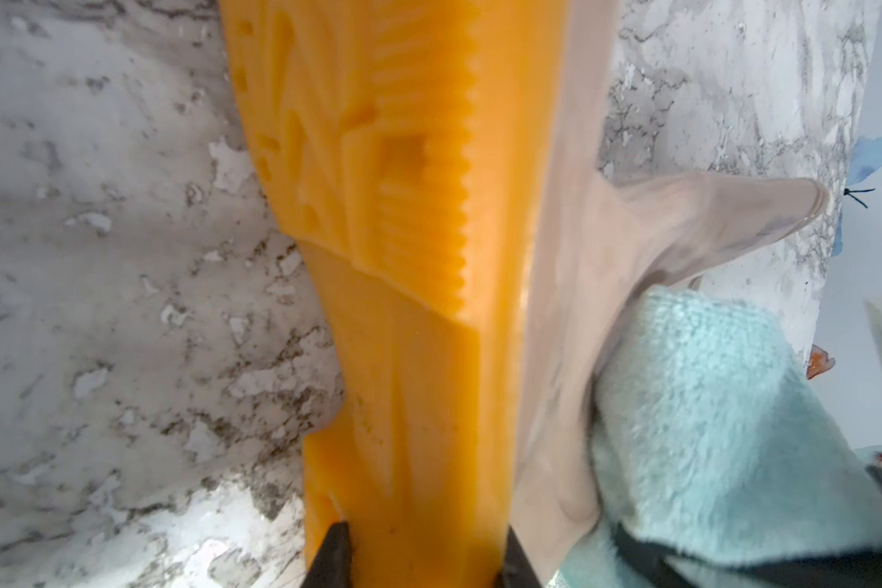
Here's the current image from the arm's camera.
What's the distance between the gripper's fingertips and the cloth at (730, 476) (inches)? Round it.

5

